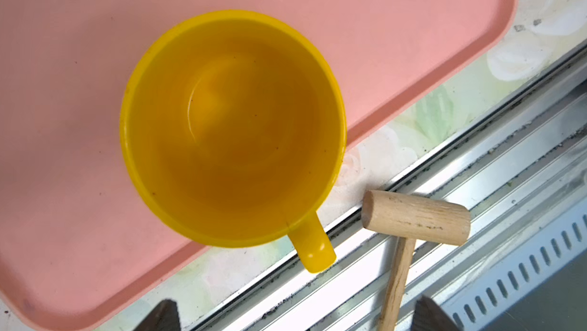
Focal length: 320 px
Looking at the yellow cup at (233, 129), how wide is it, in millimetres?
80 mm

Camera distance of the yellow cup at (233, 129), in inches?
8.0 in

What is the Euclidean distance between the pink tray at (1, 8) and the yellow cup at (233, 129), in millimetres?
148 mm

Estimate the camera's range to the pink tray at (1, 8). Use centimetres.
18.8 cm

